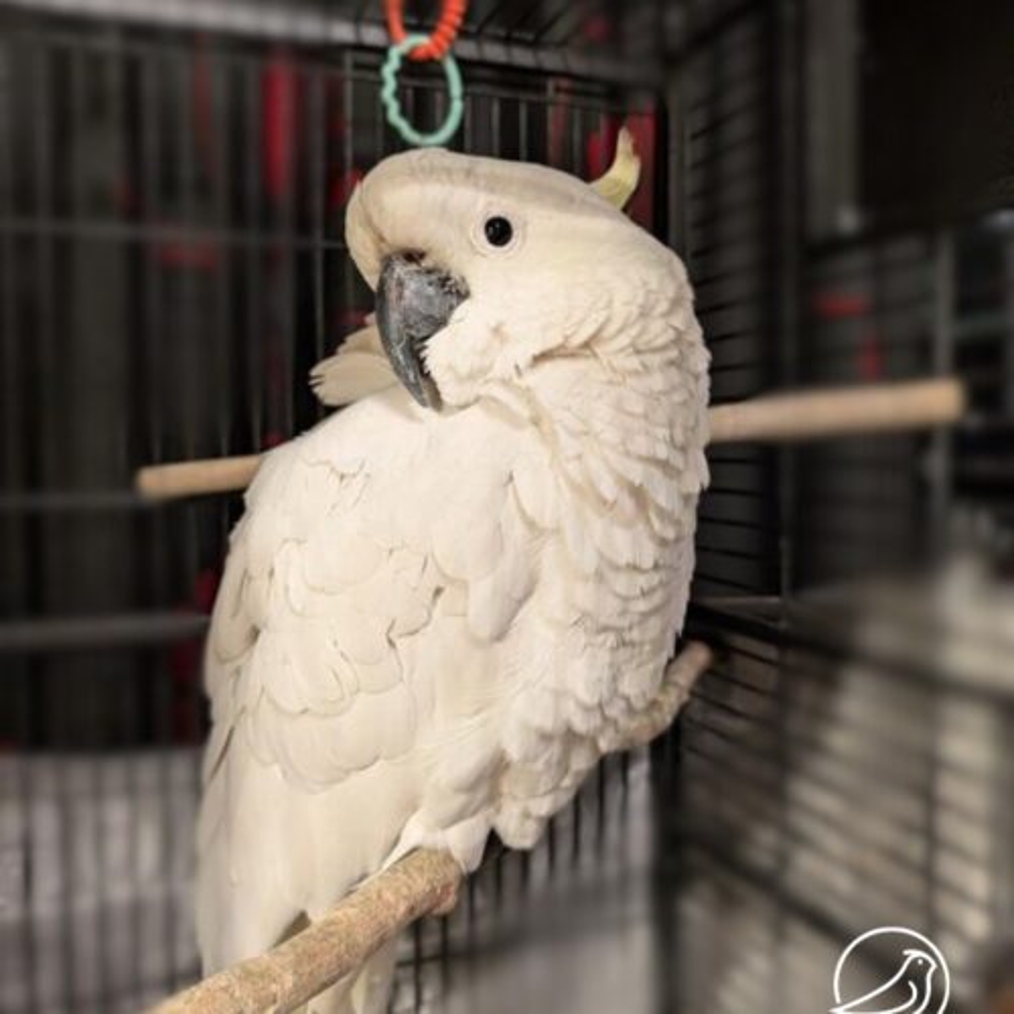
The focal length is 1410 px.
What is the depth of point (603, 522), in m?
0.62
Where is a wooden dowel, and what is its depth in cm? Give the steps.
Position in the image: (720, 420)
Edges: (136, 481), (964, 402)
Size in pixels = √((964 − 136)² + (481 − 402)²) = 832 px
Physical size ≈ 40.0 cm
Depth = focal length × physical size / size in pixels = 1410 × 40.0 / 832 = 67.8 cm
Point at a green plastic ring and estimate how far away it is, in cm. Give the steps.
Position in the image: (396, 104)
Edges: (398, 43), (441, 142)
Size in pixels = √((441 − 398)² + (142 − 43)²) = 108 px
Physical size ≈ 4.5 cm
Depth = focal length × physical size / size in pixels = 1410 × 4.5 / 108 = 58.8 cm
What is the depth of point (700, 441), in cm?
64.2
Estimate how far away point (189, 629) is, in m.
0.57
